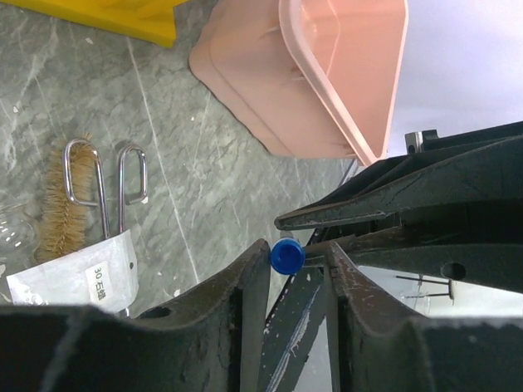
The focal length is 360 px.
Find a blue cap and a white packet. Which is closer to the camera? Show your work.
Blue cap: at (287, 256), depth: about 13.7 cm
White packet: at (71, 278), depth: about 23.9 cm
Compare the depths: 13.7 < 23.9
Closer: blue cap
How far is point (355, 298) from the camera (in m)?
0.08
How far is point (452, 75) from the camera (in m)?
0.67
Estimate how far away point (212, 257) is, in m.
0.38
